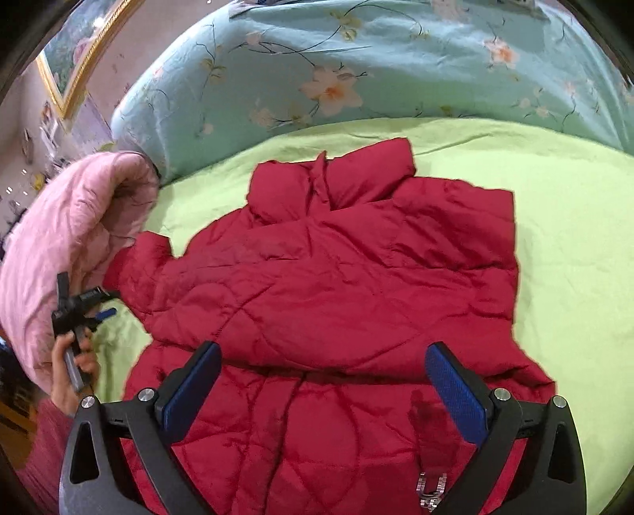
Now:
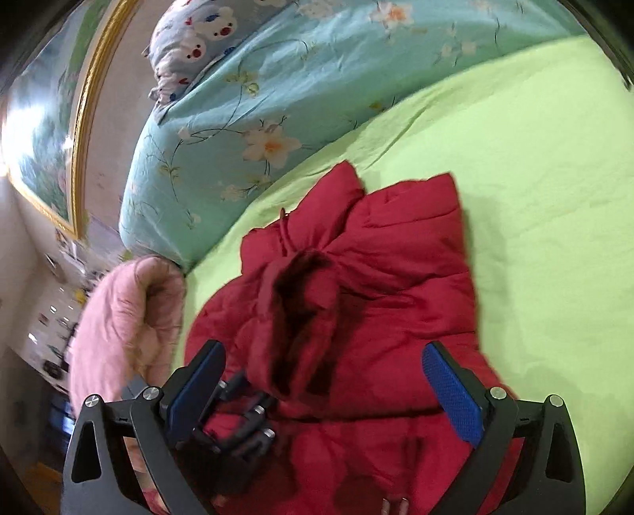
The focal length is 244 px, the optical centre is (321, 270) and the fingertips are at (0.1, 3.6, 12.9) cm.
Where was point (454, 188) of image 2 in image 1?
[512, 205]
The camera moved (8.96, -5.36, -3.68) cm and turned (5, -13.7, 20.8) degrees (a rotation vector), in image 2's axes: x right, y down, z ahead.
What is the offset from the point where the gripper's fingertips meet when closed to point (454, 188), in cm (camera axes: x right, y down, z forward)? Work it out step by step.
Same point in image 1: (512, 205)
Lens distortion: too large to triangulate
Depth ≈ 18.1 cm
Right of the camera ≈ 11.6 cm
Down from the camera ≈ -7.2 cm
From the fingertips = (right, down, depth) − fingertips = (11.6, -7.2, 18.1) − (0.1, 3.6, 12.9) = (11.5, -10.8, 5.2) cm
Would the fingertips close on that exact spot? no
